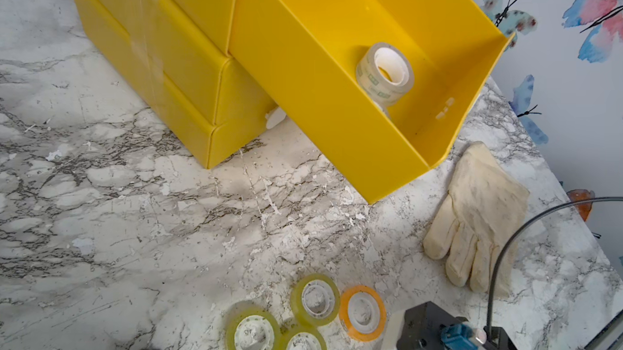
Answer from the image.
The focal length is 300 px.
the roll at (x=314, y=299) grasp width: 0.05 m
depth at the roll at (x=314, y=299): 0.32 m
